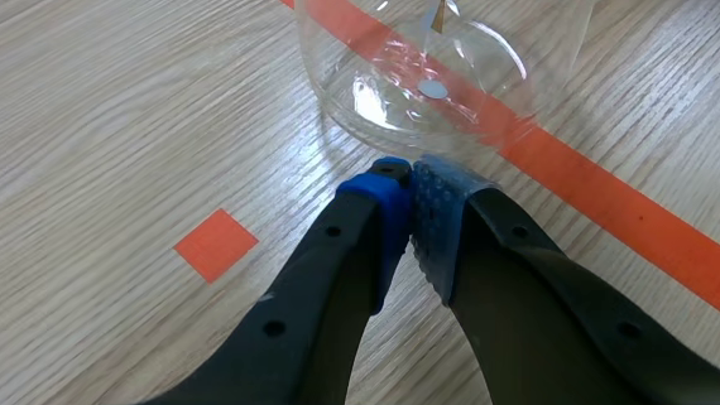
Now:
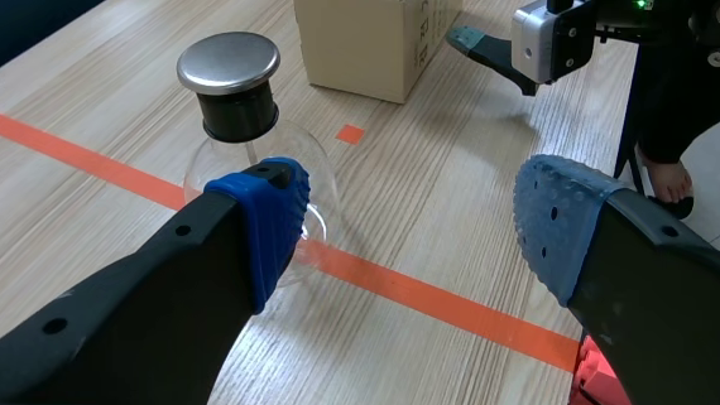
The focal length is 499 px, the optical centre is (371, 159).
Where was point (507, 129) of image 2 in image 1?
out of view
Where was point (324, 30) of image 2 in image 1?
out of view
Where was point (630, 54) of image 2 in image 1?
out of view
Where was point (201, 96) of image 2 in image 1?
out of view
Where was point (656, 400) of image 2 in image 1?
on the gripper
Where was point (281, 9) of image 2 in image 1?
out of view
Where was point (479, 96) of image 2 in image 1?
out of view
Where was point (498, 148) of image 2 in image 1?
out of view
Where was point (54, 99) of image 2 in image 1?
out of view
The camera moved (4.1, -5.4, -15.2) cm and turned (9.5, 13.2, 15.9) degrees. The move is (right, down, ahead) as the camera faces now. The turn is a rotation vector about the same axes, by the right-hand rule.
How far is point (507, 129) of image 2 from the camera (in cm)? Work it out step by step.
Same point in image 1: out of view, so can't triangulate
Depth ≈ 41.7 cm
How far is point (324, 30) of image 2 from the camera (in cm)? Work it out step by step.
Same point in image 1: out of view, so can't triangulate
Depth ≈ 41.8 cm
